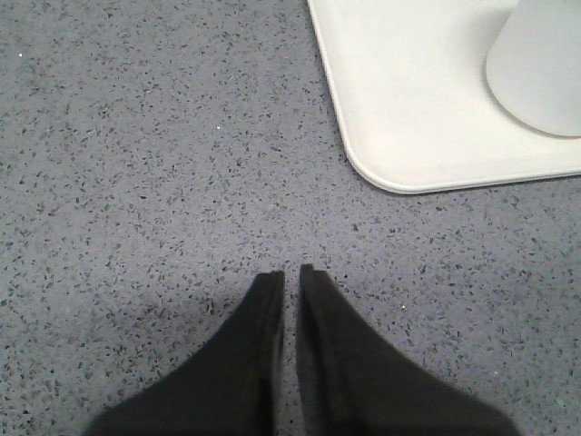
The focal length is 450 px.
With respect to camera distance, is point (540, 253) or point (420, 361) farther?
point (540, 253)

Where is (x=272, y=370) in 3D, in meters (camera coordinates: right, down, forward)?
(-0.003, 0.026, 0.068)

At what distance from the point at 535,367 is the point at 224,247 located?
0.16 meters

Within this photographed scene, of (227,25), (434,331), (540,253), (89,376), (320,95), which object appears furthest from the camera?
(227,25)

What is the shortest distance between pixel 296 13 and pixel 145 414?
0.30 meters

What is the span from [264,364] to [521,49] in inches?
10.03

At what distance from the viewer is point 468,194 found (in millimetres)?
257

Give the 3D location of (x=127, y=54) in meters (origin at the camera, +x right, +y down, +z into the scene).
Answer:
(-0.103, -0.092, 0.284)

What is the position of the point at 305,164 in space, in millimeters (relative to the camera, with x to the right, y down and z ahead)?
(8, -20, 257)

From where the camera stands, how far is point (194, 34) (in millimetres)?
296

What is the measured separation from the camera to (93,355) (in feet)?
0.66

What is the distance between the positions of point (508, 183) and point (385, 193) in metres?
0.07

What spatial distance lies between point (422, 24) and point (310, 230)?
18.0cm

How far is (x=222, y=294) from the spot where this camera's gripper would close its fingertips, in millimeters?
108

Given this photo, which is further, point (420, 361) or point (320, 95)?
point (320, 95)

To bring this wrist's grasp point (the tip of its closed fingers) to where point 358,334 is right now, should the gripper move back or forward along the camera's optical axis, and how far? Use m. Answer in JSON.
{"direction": "back", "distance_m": 0.036}

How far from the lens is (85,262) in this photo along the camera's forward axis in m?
0.22

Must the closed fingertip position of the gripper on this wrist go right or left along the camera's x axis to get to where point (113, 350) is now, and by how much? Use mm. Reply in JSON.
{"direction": "left", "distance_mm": 80}

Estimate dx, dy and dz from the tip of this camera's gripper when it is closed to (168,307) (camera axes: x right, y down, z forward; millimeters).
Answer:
(-58, 18, 98)

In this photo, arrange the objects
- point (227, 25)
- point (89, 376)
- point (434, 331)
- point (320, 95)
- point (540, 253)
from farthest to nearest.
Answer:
1. point (227, 25)
2. point (320, 95)
3. point (540, 253)
4. point (434, 331)
5. point (89, 376)

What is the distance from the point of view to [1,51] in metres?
0.28

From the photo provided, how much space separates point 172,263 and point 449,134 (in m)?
0.18

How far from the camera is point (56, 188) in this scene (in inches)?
9.35

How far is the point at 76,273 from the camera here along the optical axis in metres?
0.22

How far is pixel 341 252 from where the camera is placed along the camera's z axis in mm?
234

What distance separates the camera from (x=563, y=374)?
21.6 centimetres

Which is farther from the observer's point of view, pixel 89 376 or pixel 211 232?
pixel 211 232
